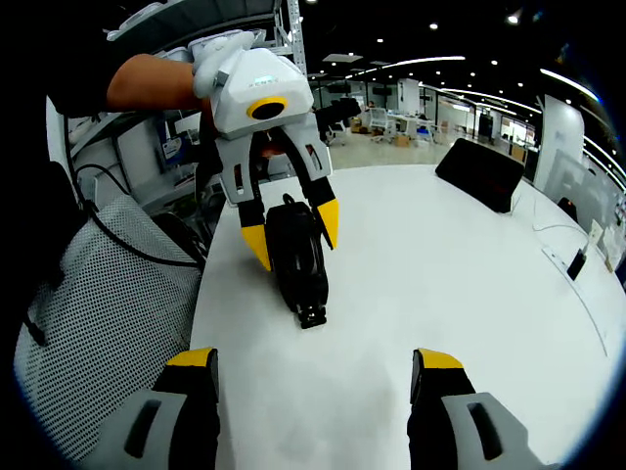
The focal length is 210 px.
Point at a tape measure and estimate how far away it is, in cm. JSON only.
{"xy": [298, 259], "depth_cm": 16.8}
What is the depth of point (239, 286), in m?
0.233
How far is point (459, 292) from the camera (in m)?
0.193
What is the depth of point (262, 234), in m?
0.180
